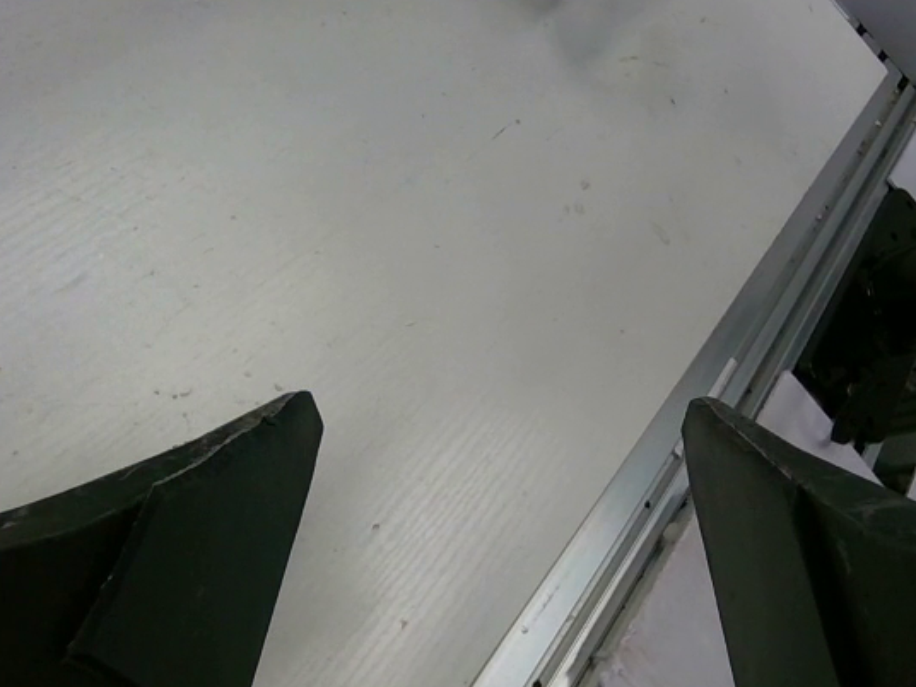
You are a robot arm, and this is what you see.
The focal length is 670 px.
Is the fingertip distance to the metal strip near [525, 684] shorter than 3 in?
No.
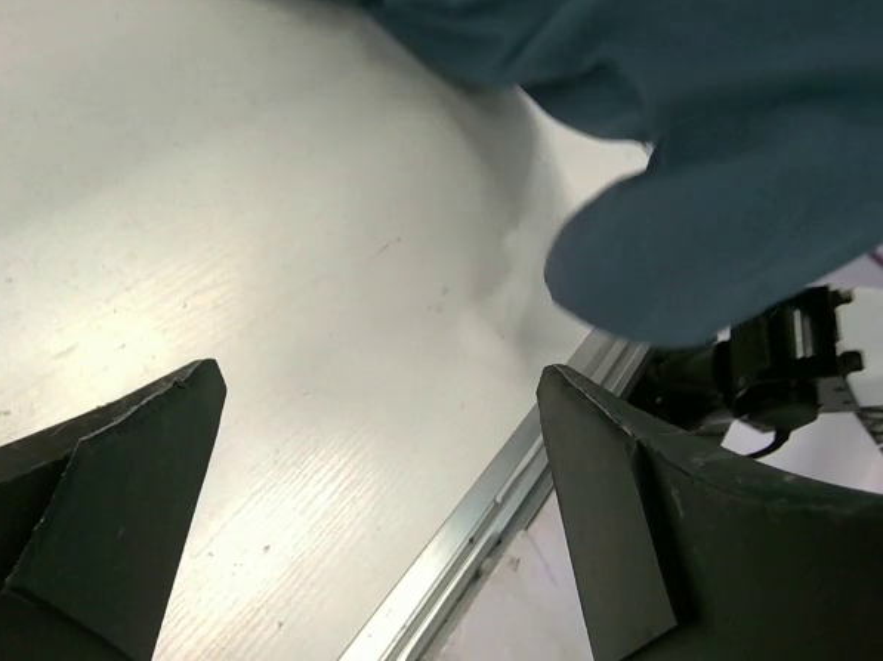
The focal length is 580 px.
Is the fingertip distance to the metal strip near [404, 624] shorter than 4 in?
No.
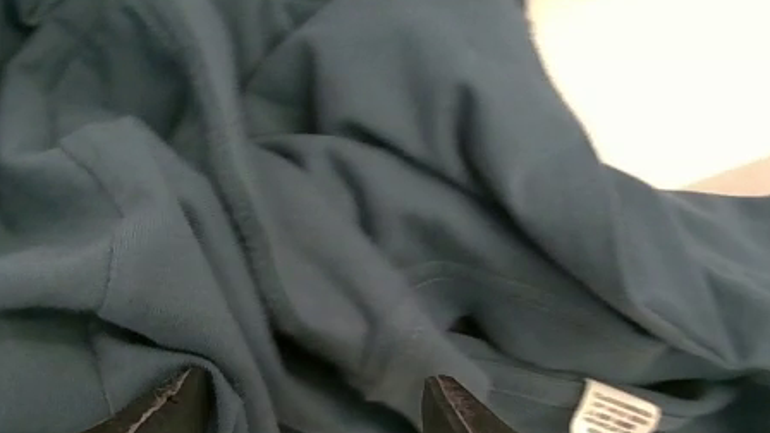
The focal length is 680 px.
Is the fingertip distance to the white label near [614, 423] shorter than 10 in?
Yes.
